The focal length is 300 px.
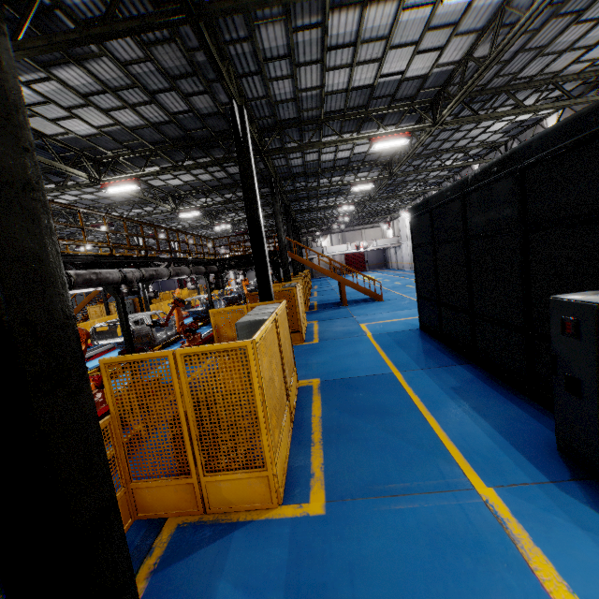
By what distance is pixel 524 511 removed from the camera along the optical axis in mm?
3359

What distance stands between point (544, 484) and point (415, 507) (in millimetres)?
1635

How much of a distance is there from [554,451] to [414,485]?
2.10m

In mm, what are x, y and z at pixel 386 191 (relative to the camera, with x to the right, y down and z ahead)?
(8839, -11037, 30578)

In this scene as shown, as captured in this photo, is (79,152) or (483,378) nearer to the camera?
(483,378)

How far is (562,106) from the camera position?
12430 millimetres

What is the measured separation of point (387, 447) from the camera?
4785mm

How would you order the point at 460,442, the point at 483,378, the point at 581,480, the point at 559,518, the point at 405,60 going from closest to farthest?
the point at 559,518 → the point at 581,480 → the point at 460,442 → the point at 483,378 → the point at 405,60

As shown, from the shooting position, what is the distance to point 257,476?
389 centimetres

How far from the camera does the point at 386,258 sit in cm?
5797

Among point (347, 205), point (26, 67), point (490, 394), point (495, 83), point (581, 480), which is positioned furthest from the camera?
point (347, 205)

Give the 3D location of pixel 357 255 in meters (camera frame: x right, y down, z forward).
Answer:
(11.22, -8.67, 58.41)

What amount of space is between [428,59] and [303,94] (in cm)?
427

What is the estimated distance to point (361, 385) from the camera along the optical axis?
7.24 metres

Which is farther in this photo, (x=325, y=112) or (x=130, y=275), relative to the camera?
(x=325, y=112)

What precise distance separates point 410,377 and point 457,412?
70.3 inches

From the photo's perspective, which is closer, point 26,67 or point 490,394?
point 490,394

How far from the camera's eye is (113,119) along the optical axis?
10.7 metres

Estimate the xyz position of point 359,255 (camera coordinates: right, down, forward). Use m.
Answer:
(11.77, -8.49, 58.41)

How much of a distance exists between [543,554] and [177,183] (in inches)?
841

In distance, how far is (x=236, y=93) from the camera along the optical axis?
29.9 feet

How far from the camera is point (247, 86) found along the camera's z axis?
1004cm

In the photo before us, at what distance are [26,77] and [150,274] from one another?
20.2 ft
